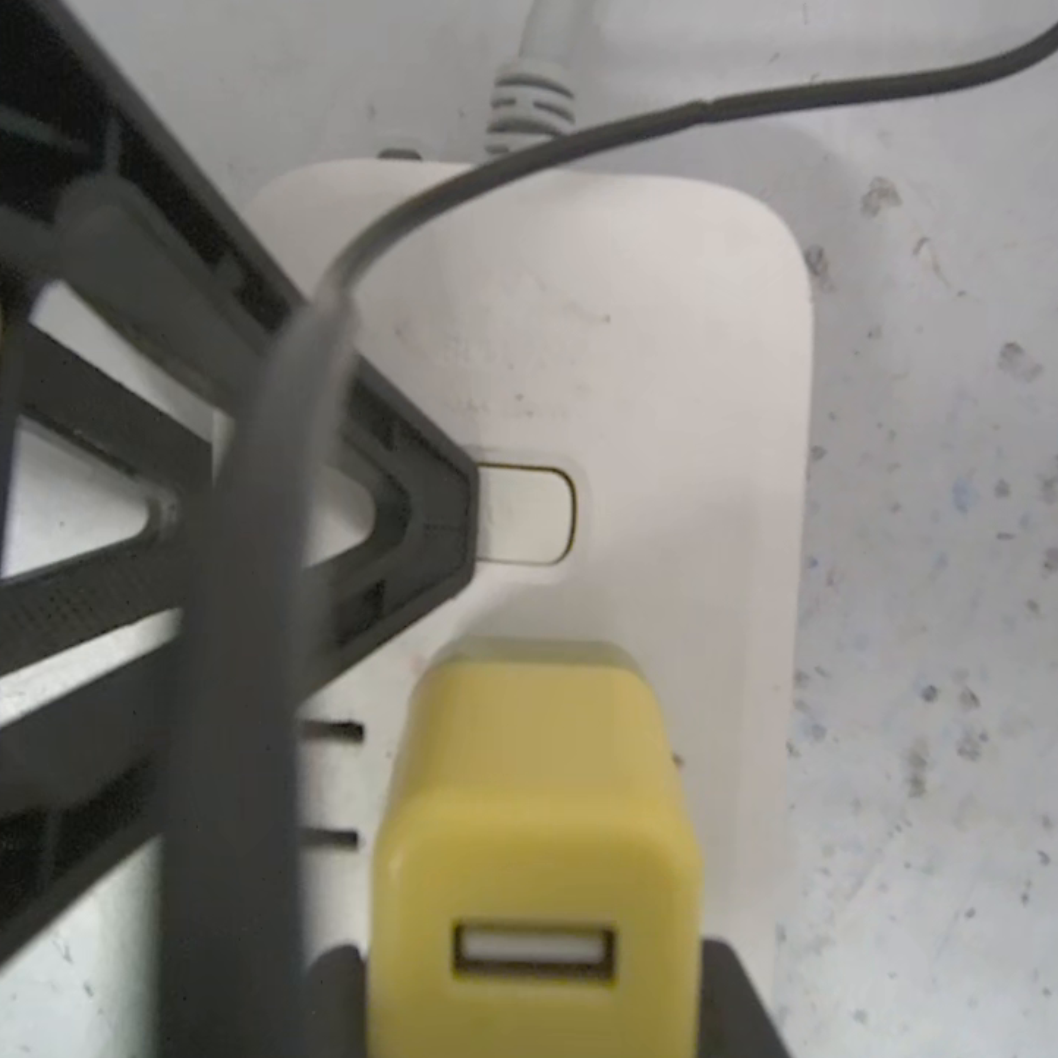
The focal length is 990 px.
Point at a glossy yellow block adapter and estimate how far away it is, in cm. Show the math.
Location: (537, 816)
Opposite edges: (372, 972), (698, 977)
Size in pixels = √((698 - 372)² + (977 - 972)²) = 326 px
Actual size ≈ 2.4 cm
Distance = focal length × actual size / size in pixels = 990 × 2.4 / 326 = 7.3 cm
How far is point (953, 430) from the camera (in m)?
0.15
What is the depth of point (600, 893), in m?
0.07
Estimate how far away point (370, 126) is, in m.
0.15
